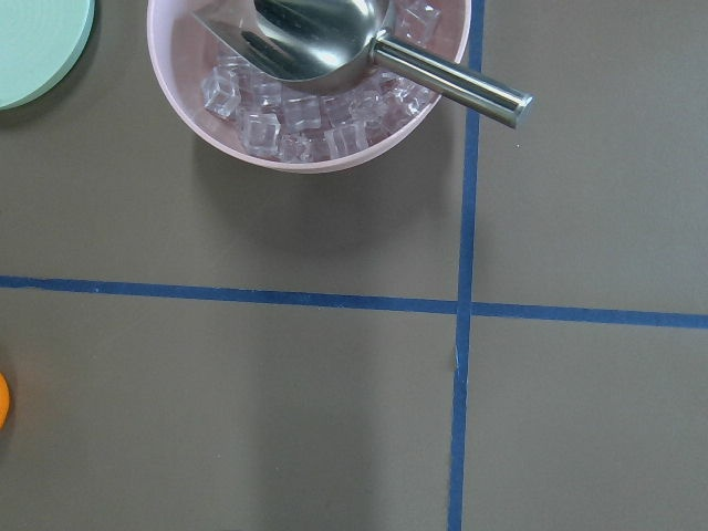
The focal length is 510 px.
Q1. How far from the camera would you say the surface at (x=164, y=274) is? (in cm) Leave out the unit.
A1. 40.7

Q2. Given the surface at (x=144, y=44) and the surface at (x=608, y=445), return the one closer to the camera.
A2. surface at (x=608, y=445)

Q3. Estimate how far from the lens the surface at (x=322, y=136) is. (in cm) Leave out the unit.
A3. 34.9

